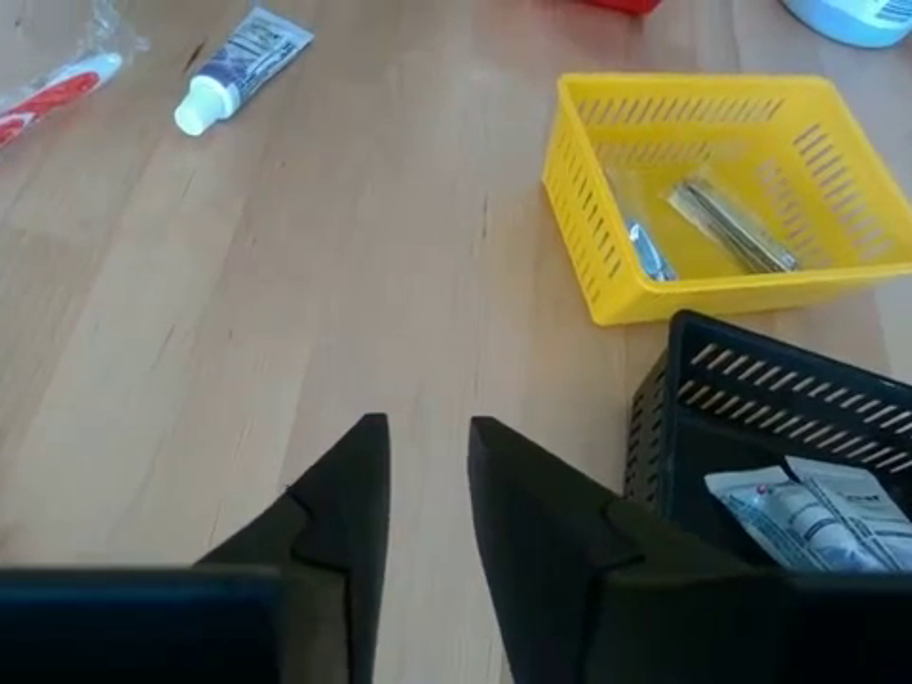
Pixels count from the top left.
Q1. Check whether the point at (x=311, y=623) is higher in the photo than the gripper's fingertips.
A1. No.

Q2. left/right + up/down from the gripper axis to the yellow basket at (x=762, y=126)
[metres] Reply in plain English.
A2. Move the gripper 0.191m to the right and 0.048m up.

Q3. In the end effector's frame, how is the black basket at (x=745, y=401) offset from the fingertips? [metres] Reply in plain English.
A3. Using the gripper's own axes, the move from the fingertips to the black basket at (x=745, y=401) is 0.147m to the right, 0.061m down and 0.140m forward.

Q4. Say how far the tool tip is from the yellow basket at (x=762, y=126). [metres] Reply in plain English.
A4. 0.313m.

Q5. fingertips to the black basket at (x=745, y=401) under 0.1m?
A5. no

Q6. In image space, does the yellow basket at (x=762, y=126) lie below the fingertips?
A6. No.

